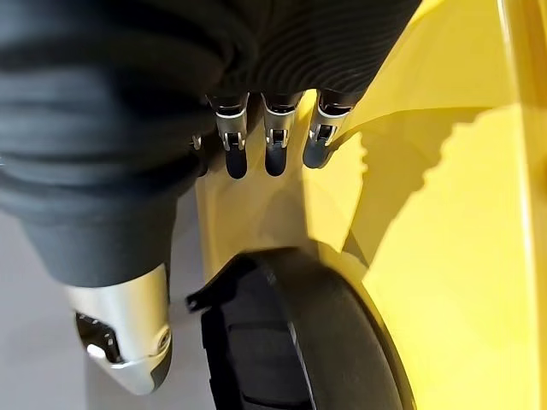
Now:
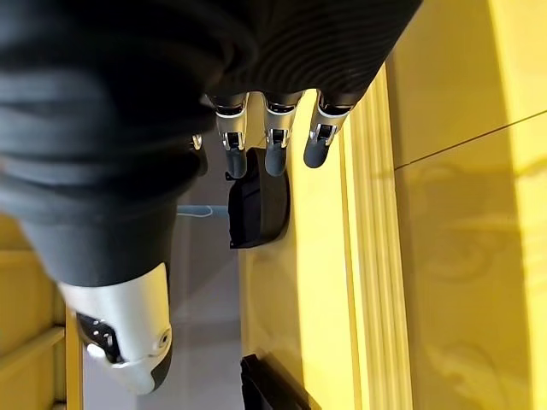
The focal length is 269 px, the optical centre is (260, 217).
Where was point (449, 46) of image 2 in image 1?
out of view
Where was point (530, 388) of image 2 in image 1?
out of view
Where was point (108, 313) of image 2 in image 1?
on the gripper
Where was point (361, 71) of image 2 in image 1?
on the gripper
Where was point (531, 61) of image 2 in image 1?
out of view
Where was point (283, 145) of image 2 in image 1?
on the gripper
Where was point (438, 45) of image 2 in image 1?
out of view
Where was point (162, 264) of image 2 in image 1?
on the gripper
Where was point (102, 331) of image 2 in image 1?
on the gripper
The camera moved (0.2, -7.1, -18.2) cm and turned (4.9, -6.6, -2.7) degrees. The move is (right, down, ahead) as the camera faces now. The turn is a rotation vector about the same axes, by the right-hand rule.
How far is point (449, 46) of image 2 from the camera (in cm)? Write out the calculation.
In image 1: out of view, so can't triangulate
Estimated depth ≈ 45.1 cm
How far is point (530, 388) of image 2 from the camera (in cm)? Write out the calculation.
In image 1: out of view, so can't triangulate
Estimated depth ≈ 38.2 cm
